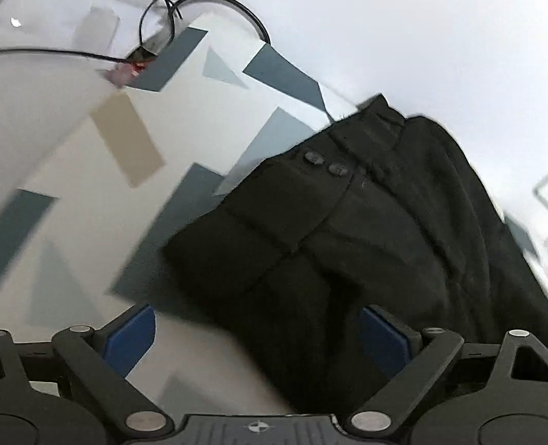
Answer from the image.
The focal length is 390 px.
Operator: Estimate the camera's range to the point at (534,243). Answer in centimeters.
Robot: ~57.1 centimeters
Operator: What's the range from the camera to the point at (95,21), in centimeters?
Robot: ~32.8 centimeters
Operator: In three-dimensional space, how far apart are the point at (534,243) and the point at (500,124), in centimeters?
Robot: ~24.7 centimeters
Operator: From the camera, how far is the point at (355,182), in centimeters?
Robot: ~32.9 centimeters
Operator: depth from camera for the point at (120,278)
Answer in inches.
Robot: ~8.3 inches
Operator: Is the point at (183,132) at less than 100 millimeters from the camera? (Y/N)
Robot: N
